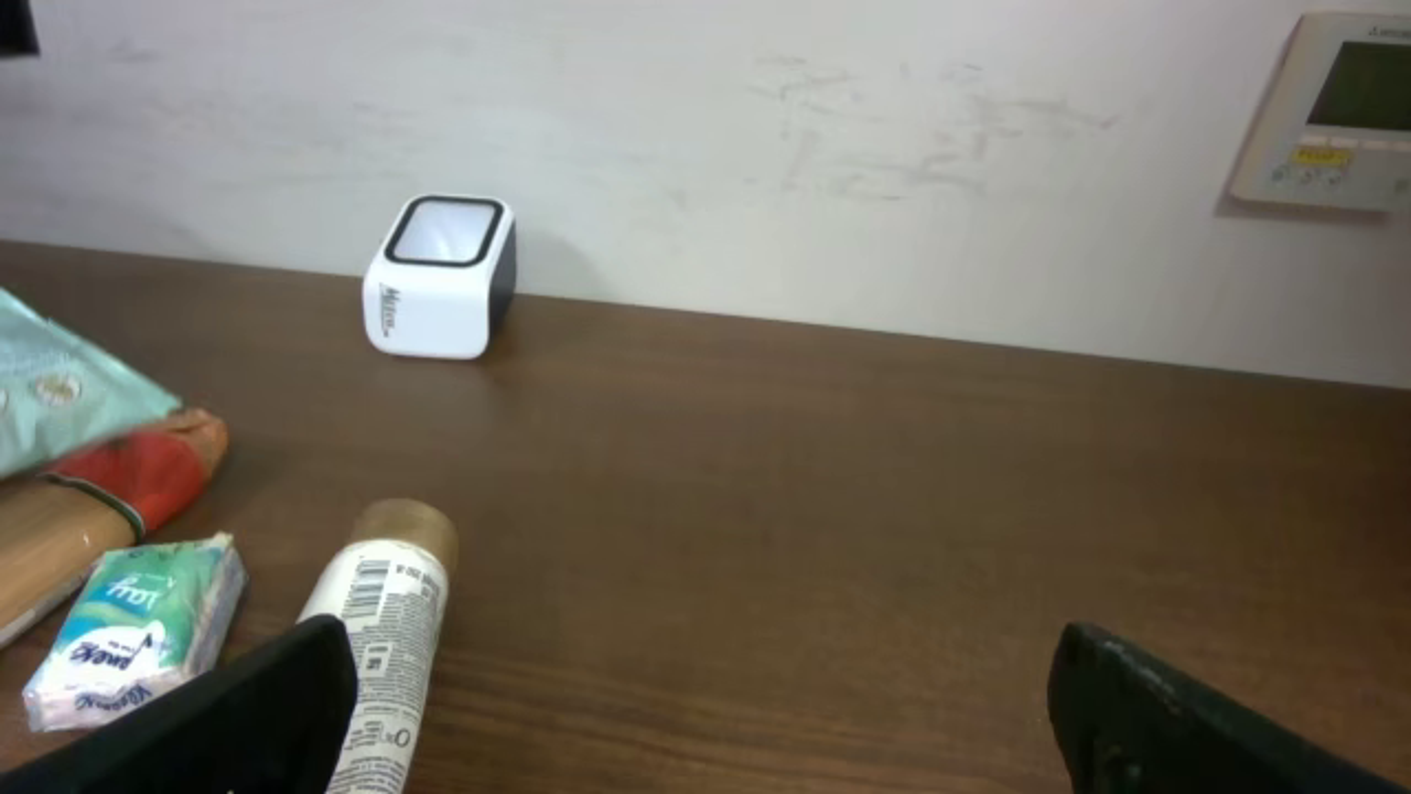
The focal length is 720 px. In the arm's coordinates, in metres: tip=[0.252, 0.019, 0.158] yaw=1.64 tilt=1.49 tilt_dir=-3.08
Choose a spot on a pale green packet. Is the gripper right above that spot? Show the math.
Pale green packet: pixel (139, 638)
Where the gripper would land: below the picture
Error right in the picture ≈ -0.196 m
Error up in the picture ≈ 0.116 m
Picture right, in the arm's axes = (cos(yaw), sin(yaw)) = (cos(1.64), sin(1.64)) = (-0.069, 0.998)
Picture up, in the arm's axes = (-sin(yaw), cos(yaw)) = (-0.998, -0.069)
Move = error right · picture right + error up · picture up = -0.196 · (-0.069, 0.998) + 0.116 · (-0.998, -0.069) = (-0.102, -0.204) m
Target = tip + move = (0.252, 0.019) + (-0.102, -0.204) = (0.150, -0.185) m
Distance to move = √((-0.102)² + (-0.204)²) = 0.228 m
Lined up (within 0.02 m)? 0.228 ≥ 0.02, so no
